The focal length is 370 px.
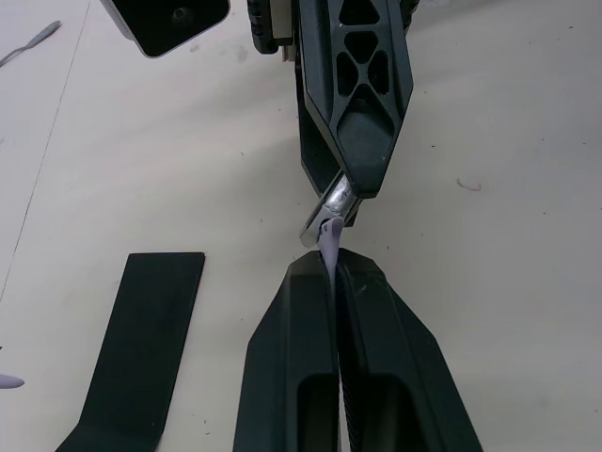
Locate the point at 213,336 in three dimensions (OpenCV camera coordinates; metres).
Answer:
(-0.045, 0.061, 0.199)

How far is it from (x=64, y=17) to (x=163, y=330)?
1.570ft

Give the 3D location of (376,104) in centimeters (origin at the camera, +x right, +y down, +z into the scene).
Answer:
(2.0, -3.0, 9.3)

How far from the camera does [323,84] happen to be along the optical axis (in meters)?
0.10

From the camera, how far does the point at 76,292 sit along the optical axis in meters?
0.25

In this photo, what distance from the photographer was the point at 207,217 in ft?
0.78

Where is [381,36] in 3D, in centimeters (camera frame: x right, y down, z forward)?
(2.2, -4.8, 9.2)

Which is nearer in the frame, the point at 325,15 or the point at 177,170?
the point at 325,15

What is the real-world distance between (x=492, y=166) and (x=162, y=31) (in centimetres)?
15.8

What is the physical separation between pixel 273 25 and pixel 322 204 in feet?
0.24

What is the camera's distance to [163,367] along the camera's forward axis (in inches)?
7.80

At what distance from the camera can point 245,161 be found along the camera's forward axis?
0.804 feet

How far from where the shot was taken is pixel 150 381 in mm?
197

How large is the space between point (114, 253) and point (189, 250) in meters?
0.07

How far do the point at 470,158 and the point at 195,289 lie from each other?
0.17 m

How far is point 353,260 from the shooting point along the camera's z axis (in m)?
0.08

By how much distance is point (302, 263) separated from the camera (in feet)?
0.27

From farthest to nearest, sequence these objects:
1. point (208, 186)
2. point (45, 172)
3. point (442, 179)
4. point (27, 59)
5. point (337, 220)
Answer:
point (27, 59)
point (45, 172)
point (208, 186)
point (442, 179)
point (337, 220)

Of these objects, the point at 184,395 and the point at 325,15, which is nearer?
the point at 325,15

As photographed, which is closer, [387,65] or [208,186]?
[387,65]

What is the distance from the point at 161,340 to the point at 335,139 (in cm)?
16.5

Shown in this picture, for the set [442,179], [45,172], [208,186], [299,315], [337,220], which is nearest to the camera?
[299,315]

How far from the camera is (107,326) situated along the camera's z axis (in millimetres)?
230
